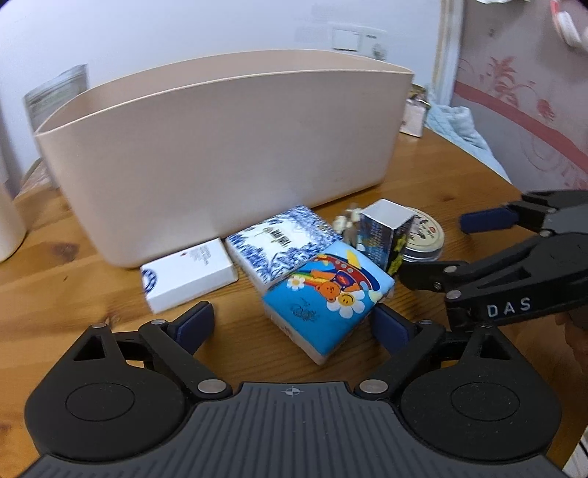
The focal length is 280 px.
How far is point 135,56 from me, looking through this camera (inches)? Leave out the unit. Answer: 15.1
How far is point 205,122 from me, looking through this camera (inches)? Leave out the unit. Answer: 5.0
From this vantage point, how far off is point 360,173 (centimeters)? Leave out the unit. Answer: 22.7
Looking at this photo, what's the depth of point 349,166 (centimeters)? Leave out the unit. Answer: 21.2
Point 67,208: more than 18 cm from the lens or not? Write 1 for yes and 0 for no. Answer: 1
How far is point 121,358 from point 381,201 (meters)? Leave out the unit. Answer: 0.155
